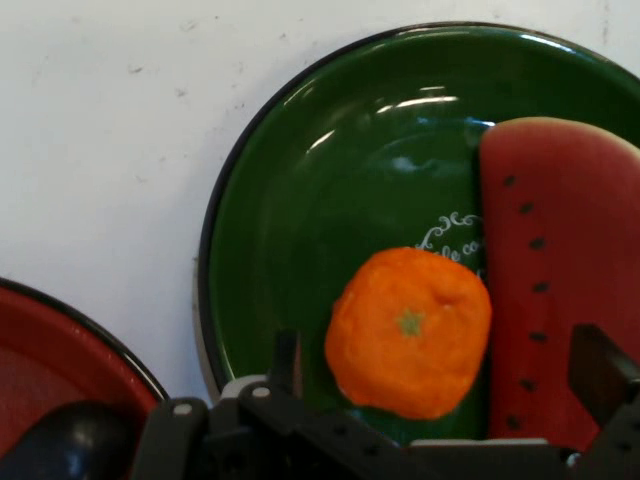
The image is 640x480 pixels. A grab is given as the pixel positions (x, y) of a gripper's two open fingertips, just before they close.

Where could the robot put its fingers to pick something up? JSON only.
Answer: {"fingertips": [[326, 271], [483, 412]]}

